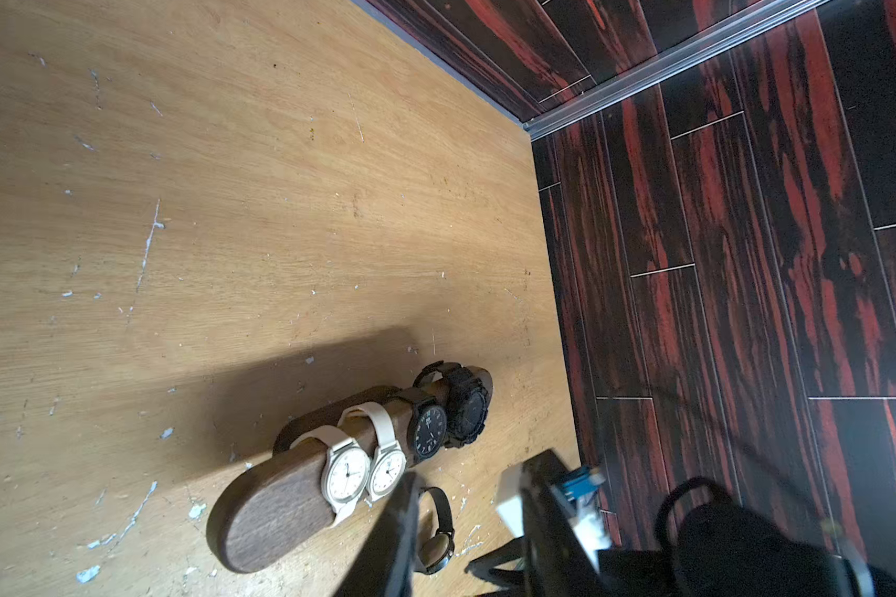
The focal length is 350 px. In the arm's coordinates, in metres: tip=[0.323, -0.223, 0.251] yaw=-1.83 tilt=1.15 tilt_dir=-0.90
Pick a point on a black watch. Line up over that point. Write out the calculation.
Black watch: pixel (429, 423)
Going straight down, the gripper lands at: (170, 450)
Gap right in the image ≈ 0.144 m
Gap up in the image ≈ 0.016 m
Image right, in the arm's axes = (cos(yaw), sin(yaw)) = (cos(-1.83), sin(-1.83)) = (-0.256, -0.967)
Image up, in the arm's axes = (-sin(yaw), cos(yaw)) = (0.967, -0.256)
Move = gap right × image right + gap up × image up = 0.144 × (-0.256, -0.967) + 0.016 × (0.967, -0.256) = (-0.021, -0.143) m
New position = tip + move = (0.323, -0.223) + (-0.021, -0.143) = (0.302, -0.366) m
Distance to move = √((-0.021)² + (-0.143)²) = 0.145 m
Lined up before the move (within 0.02 m)? 0.145 ≥ 0.02, so no
